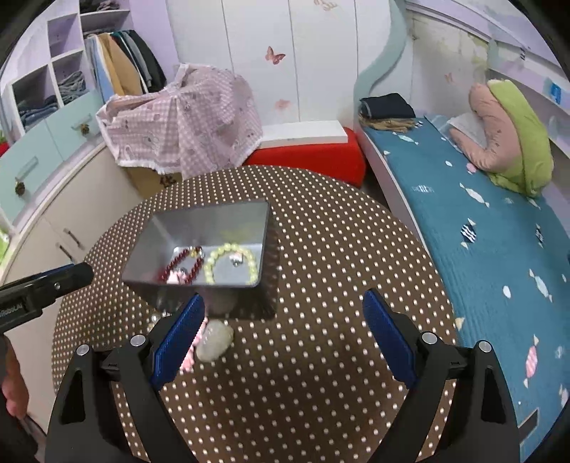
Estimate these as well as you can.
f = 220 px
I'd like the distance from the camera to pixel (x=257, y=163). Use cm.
about 124.1 centimeters
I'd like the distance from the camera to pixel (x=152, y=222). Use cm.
about 22.6 centimeters
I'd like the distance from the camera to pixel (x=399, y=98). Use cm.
about 101.1 centimeters
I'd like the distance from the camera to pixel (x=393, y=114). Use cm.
about 102.0 centimeters
